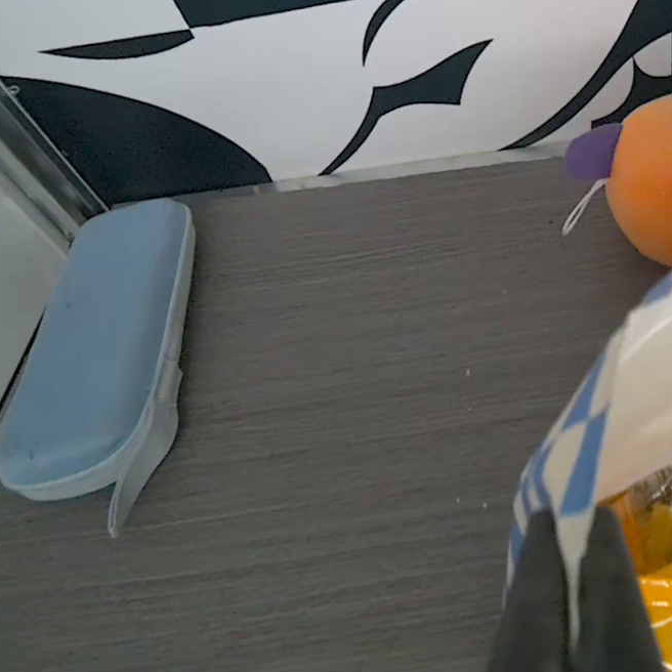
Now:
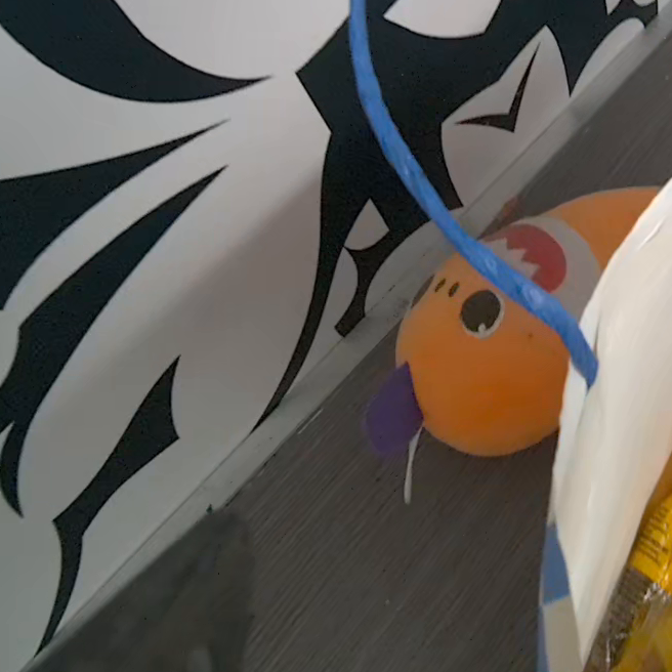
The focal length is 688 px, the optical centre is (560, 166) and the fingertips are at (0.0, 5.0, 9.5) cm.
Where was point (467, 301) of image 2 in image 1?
out of view
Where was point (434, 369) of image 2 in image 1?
[637, 143]
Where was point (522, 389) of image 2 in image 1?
out of view
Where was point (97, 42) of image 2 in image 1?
out of view
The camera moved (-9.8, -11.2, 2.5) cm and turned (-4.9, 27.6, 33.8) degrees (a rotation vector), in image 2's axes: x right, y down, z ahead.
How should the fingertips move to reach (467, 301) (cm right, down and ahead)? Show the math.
In image 1: out of view, so can't triangulate
Estimated depth ≈ 35.0 cm
Right of the camera ≈ -4.7 cm
Down from the camera ≈ 6.5 cm
From the fingertips = (right, down, depth) − fingertips = (-4.7, 6.5, 35.0) − (0.0, 5.0, 9.5) = (-4.7, 1.5, 25.5) cm
Between the fingers? no
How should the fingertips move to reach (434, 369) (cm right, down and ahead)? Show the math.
In image 1: (637, 143)
Lens distortion: small
With the camera's turn undone = (637, 143) rotated by (4.9, -27.6, -33.8) degrees = (265, 142)
Disparity in y = 142 − 369 = -227 px
Pixels from centre = 142 − 166 = -24 px
Depth = (focal length × move down − pixels from centre × move ahead) / disparity = (688 × (-11.2) − (-24) × 2.5) / (-227) = (-7705.6 − (-60)) / (-227) = -7645.6 / (-227) = 33.7 cm
Right of the camera ≈ -6.2 cm
Down from the camera ≈ 9.3 cm
From the fingertips = (right, down, depth) − fingertips = (-6.2, 9.3, 33.7) − (0.0, 5.0, 9.5) = (-6.2, 4.3, 24.2) cm
Between the fingers? no
